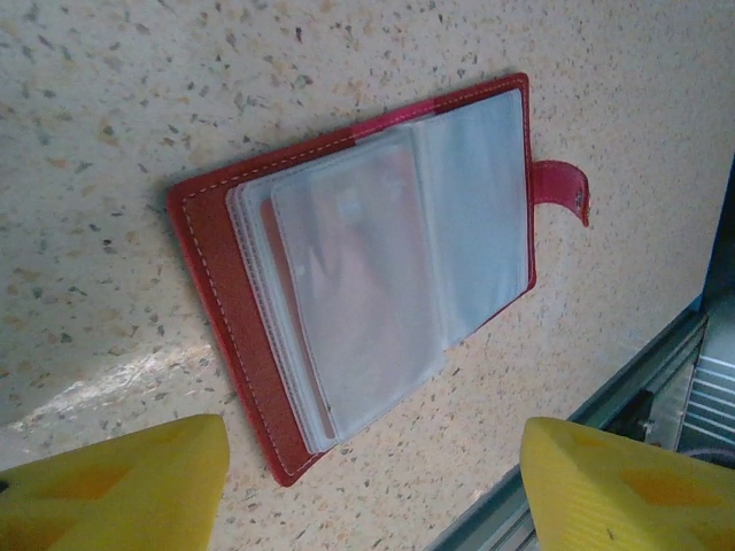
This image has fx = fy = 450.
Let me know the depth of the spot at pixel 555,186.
Around 20.5cm
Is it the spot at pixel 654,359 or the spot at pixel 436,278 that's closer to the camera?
The spot at pixel 436,278
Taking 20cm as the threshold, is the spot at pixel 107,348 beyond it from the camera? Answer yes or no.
No
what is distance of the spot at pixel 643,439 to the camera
Around 47.7cm
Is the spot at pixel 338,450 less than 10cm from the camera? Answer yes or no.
No
